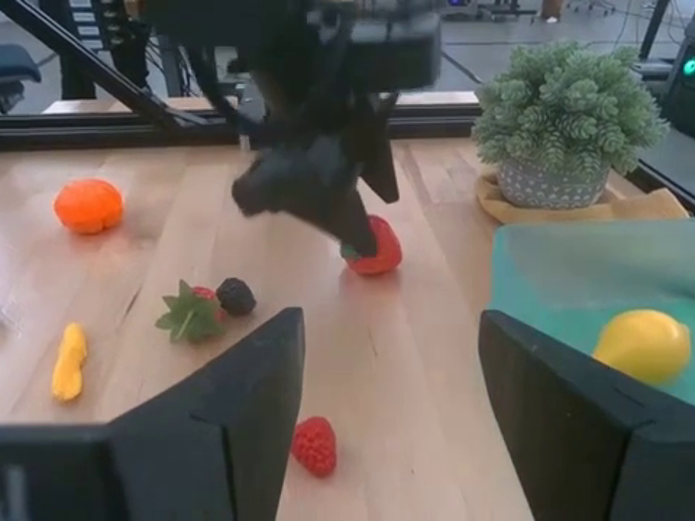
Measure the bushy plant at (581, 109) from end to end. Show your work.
Physical span ≈ 13.9 cm
Opposite edges: (480, 99), (659, 117)
Apparent span = sqrt((659 - 480)^2 + (117 - 99)^2) = 180 px
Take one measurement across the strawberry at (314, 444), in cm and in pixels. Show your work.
Physical span ≈ 2.6 cm
Opposite edges: (314, 417), (314, 473)
Apparent span = 473 - 417 = 56 px
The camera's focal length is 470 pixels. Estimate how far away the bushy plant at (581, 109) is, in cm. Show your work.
Depth = focal length * physical span / apparent span = 470 * 13.9 / 180 = 36.3 cm
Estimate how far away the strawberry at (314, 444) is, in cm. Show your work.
Depth = focal length * physical span / apparent span = 470 * 2.6 / 56 = 21.8 cm
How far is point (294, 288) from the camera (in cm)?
35.0
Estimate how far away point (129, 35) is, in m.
1.748
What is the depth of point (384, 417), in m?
0.261
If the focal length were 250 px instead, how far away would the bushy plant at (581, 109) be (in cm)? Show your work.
Depth = focal length * physical span / apparent span = 250 * 13.9 / 180 = 19.3 cm
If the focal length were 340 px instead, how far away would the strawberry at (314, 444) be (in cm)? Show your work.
Depth = focal length * physical span / apparent span = 340 * 2.6 / 56 = 15.8 cm
